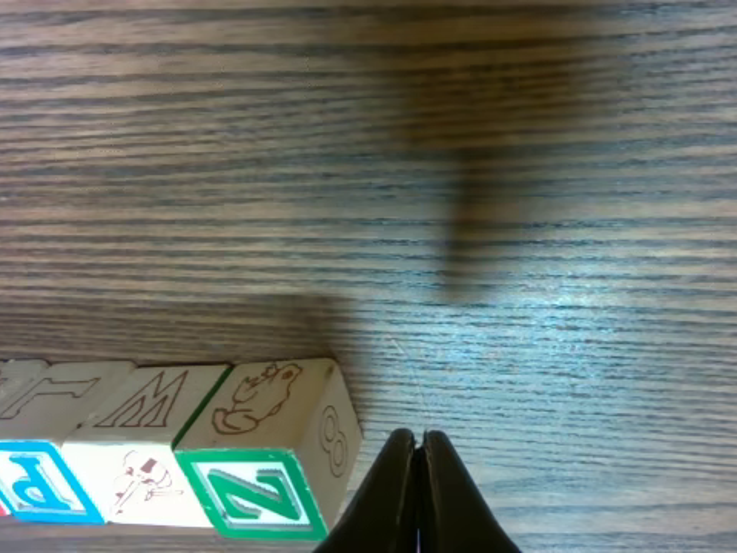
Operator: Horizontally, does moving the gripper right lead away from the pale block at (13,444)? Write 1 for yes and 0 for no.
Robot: 1
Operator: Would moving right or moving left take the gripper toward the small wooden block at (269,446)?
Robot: left
